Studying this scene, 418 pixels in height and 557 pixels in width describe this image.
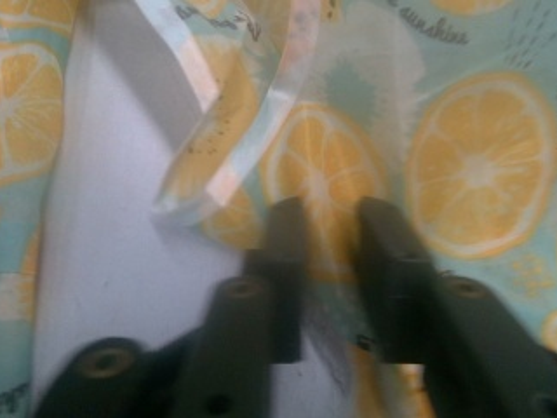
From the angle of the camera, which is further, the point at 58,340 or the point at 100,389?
the point at 58,340

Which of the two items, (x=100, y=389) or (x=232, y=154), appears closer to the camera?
(x=100, y=389)

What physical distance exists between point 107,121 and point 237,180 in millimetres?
44

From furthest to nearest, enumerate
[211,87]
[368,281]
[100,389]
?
[211,87]
[368,281]
[100,389]

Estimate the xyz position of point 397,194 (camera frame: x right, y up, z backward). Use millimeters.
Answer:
(32, 4, -100)

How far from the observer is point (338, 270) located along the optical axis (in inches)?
3.64

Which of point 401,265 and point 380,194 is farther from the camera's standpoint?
point 380,194

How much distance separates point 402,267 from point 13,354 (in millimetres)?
87

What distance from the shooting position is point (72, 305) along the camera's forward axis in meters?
0.09

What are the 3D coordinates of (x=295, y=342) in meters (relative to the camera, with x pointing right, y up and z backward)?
(0.004, -0.028, -0.078)

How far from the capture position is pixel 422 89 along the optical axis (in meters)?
0.11

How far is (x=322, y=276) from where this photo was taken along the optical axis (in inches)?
3.63

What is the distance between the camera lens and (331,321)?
0.295 ft

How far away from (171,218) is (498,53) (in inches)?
3.82

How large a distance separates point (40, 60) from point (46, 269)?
0.186 feet

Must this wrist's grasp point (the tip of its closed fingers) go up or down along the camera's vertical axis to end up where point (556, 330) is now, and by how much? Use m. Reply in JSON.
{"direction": "down", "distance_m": 0.024}

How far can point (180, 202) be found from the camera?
96mm

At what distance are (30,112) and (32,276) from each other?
43 mm

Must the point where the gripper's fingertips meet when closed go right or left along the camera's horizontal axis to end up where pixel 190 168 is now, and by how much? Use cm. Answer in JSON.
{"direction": "left", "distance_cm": 3.7}

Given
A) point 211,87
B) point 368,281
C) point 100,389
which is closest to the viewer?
point 100,389

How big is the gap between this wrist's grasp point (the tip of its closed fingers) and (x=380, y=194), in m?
0.02

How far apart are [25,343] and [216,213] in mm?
53

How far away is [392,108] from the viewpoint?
105 mm

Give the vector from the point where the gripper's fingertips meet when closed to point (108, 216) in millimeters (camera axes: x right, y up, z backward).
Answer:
(-64, 4, -2)

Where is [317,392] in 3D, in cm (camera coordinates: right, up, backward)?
(0.9, -4.3, -8.8)

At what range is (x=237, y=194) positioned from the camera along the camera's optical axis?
0.10 metres

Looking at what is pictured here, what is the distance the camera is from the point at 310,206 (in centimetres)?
9.6
